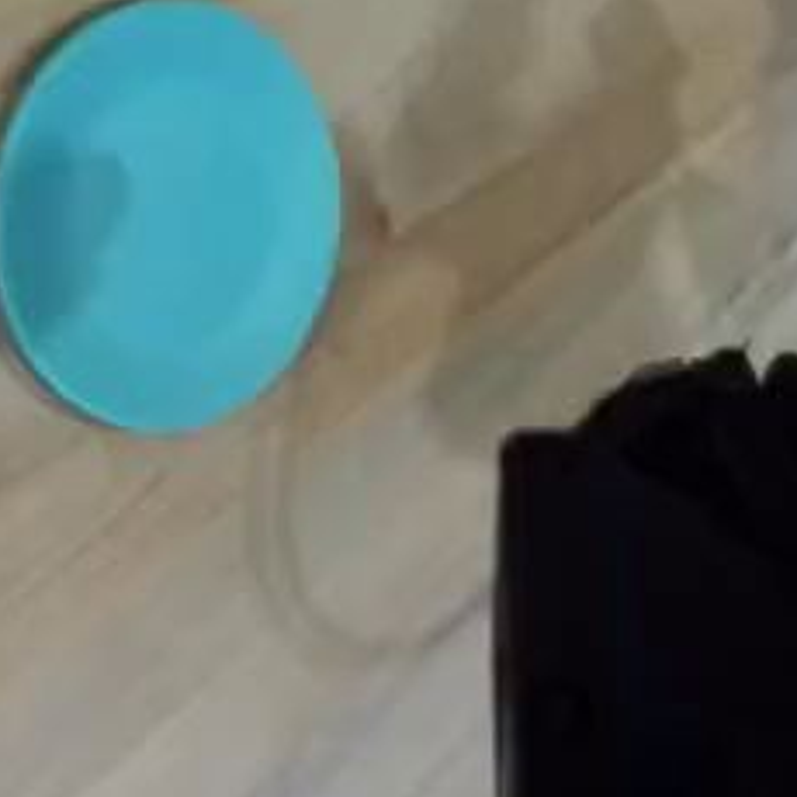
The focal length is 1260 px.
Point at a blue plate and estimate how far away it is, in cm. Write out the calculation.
Position in the image: (168, 168)
Edge pixels: (164, 1), (164, 431)
Size in the image = 431 − 1 = 430 px
Real size ≈ 11.4 cm
Distance = focal length × real size ÷ size in the image = 1260 × 11.4 ÷ 430 = 33.4 cm
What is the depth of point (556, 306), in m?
0.496
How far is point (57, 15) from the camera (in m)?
0.310
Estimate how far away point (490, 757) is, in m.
0.498
